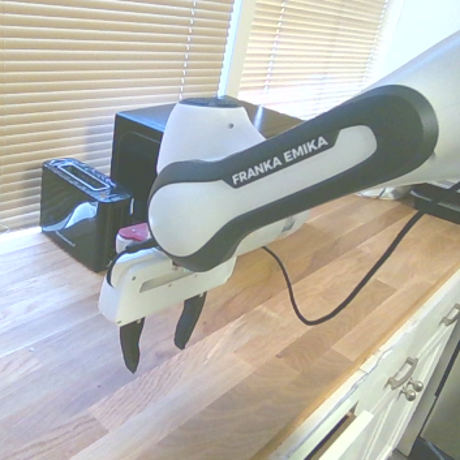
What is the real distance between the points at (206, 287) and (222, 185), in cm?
28.2
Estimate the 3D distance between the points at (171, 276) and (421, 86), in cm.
36.0
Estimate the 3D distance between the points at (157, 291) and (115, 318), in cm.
5.9
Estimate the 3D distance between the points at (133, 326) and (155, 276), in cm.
6.9
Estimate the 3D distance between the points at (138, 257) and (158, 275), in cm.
3.6
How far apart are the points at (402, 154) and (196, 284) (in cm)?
36.2
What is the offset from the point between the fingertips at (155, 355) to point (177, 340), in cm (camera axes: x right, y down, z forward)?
2.9, -1.3, 2.6
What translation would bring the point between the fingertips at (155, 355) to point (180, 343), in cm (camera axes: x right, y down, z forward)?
3.2, -1.0, 2.3
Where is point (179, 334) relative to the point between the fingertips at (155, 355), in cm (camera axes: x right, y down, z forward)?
3.1, -2.3, 2.2
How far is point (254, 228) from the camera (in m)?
0.420
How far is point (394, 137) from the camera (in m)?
0.348
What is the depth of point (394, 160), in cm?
35.2
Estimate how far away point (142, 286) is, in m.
0.586
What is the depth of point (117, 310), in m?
0.570
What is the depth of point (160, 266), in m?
0.590
